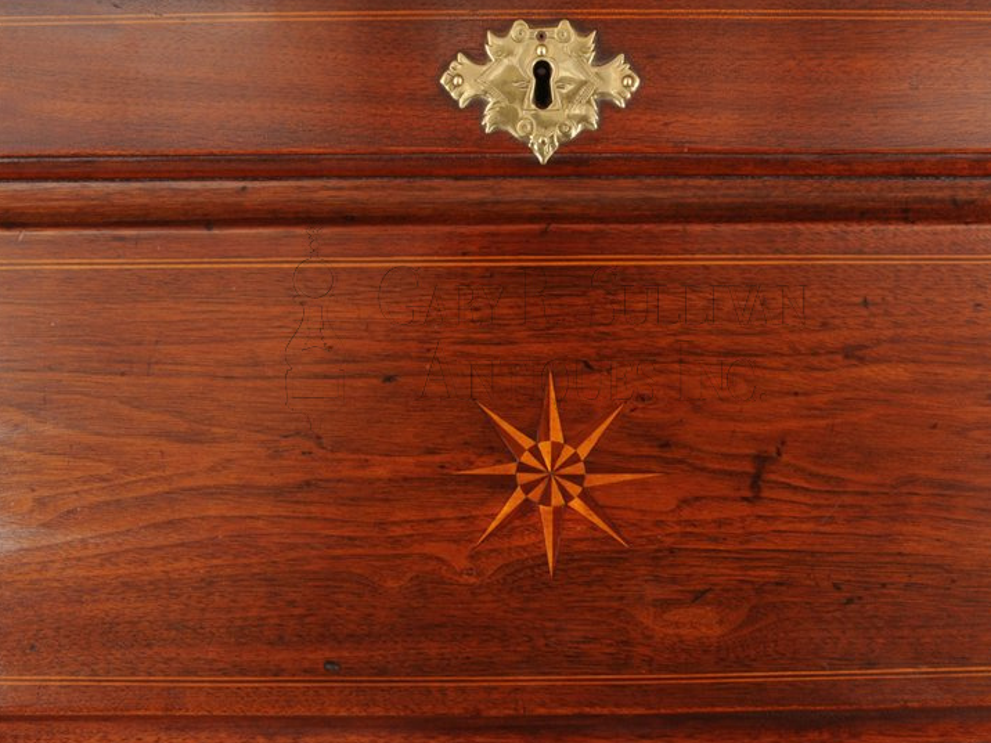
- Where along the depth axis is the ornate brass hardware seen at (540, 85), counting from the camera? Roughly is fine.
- 517mm
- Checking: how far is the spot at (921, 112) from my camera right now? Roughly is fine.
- 527mm
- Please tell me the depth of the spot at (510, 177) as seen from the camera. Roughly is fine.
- 529mm
